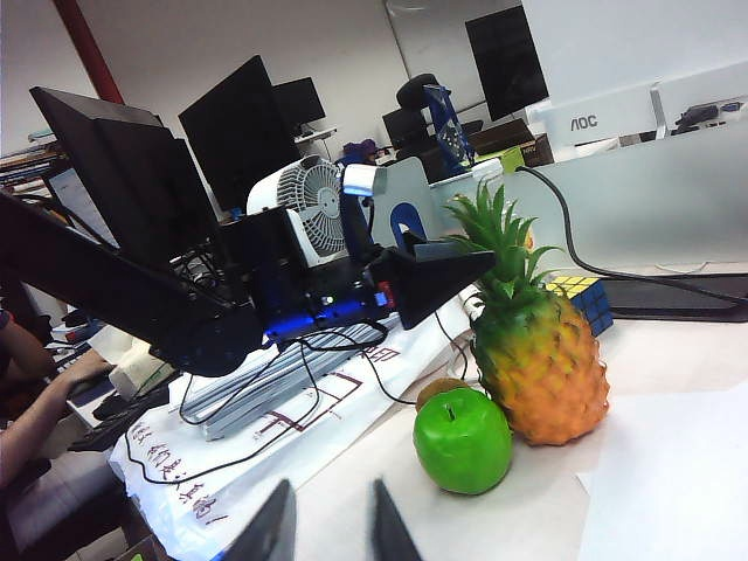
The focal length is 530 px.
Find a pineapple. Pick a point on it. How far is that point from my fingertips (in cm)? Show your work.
Where the fingertips would meet: at (331, 485), depth: about 9.6 cm
Pineapple: at (535, 355), depth: about 41.6 cm
Forward = object depth - fingertip depth = 41.6 - 9.6 = 32.0 cm
Right of the fingertips: about 13.0 cm
Down from the fingertips: about 2.3 cm
Straight-line distance = sqrt(forward^2 + right^2 + down^2) = sqrt(32.0^2 + 13.0^2 + 2.3^2) = 34.6 cm
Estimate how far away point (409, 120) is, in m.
4.488
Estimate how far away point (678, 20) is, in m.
0.727
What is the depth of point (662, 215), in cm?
68.6
